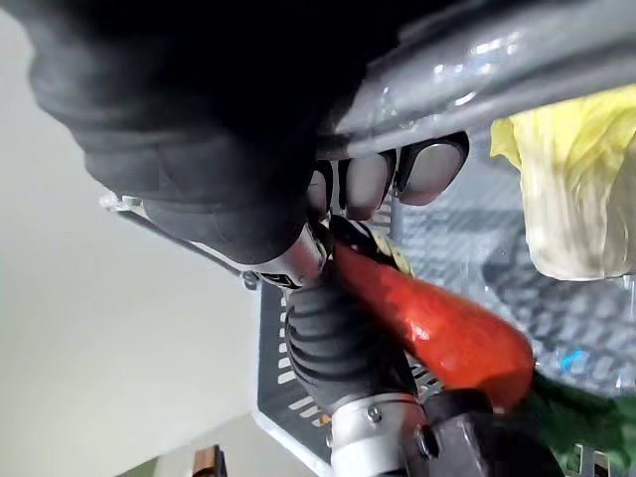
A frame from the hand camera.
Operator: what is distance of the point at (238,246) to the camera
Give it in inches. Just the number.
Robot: 3.0
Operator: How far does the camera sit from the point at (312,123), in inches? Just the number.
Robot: 2.5
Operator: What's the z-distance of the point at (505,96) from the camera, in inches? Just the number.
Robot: 2.0
